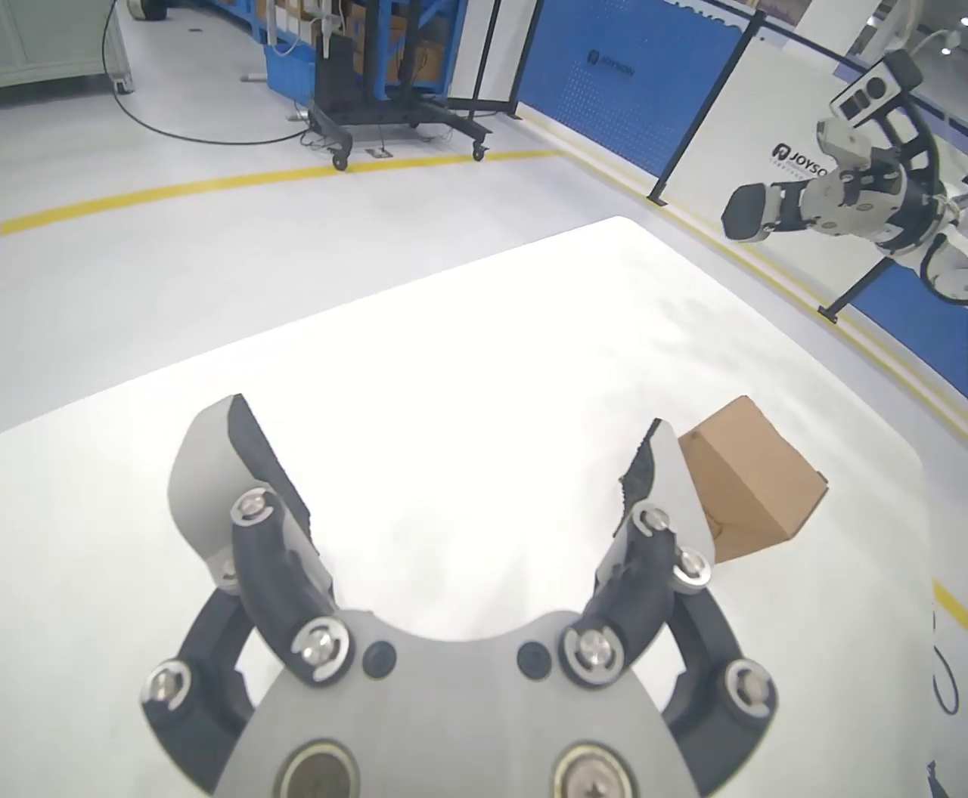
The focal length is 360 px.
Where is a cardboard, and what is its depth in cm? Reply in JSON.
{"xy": [758, 489], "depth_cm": 21.0}
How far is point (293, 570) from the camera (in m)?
0.071
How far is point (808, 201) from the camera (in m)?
0.292
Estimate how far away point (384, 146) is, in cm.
207.6
